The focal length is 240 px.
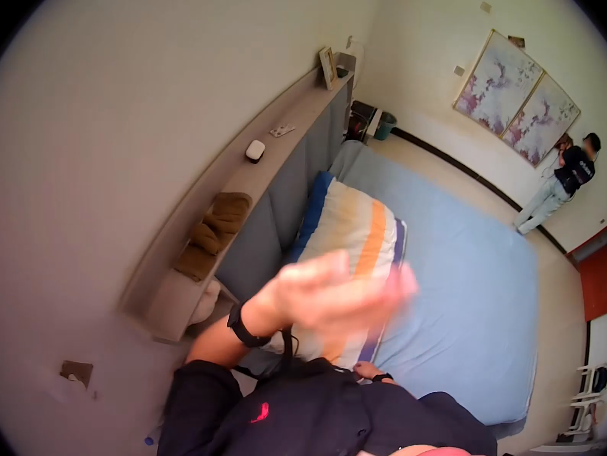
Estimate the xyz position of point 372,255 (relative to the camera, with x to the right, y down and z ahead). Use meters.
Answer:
(0.284, 0.111, 0.934)

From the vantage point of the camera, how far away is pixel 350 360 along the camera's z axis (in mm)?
749

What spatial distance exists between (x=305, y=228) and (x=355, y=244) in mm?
222

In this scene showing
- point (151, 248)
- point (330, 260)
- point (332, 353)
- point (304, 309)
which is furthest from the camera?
point (332, 353)

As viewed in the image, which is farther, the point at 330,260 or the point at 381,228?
the point at 381,228

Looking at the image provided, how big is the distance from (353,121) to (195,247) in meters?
1.479

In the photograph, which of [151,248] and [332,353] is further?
[332,353]

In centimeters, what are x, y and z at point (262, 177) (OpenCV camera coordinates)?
(-11.8, -14.6, 66.0)

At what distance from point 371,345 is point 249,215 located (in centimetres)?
66.7

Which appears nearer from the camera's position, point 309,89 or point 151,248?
point 151,248

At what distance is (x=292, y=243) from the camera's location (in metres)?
1.034

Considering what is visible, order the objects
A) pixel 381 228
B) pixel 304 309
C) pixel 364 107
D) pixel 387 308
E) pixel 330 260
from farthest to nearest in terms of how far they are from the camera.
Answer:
pixel 364 107 > pixel 381 228 > pixel 387 308 > pixel 304 309 > pixel 330 260

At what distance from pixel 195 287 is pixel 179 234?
0.416 ft

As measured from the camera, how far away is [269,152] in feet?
2.313

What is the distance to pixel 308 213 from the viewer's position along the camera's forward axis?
1.017 meters

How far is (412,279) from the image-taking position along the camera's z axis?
1.013 metres

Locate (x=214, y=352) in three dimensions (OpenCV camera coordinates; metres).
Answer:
(-0.126, 0.171, 0.278)

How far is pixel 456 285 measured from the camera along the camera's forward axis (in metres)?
1.096

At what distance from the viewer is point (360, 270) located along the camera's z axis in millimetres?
888

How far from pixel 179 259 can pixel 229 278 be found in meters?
0.151

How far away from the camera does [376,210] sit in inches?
40.97

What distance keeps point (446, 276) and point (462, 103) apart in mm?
1639

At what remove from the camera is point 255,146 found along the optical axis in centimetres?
65.6
